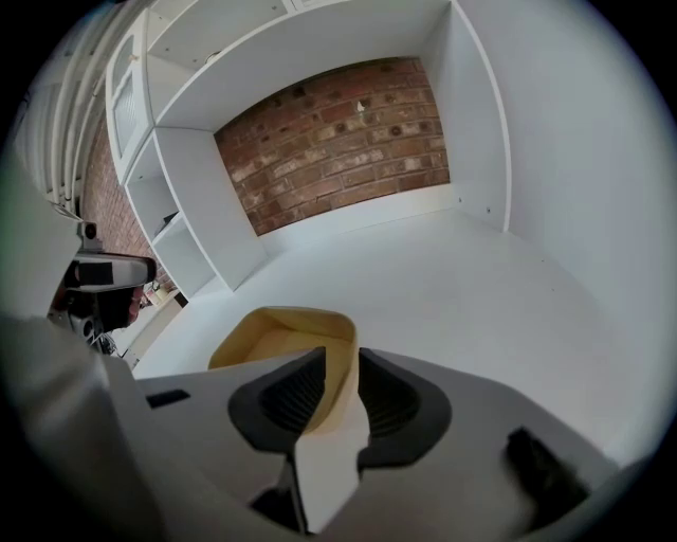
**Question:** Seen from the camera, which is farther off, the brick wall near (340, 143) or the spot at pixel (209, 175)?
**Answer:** brick wall near (340, 143)

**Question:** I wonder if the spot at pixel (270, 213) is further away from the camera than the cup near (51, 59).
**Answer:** cup not found

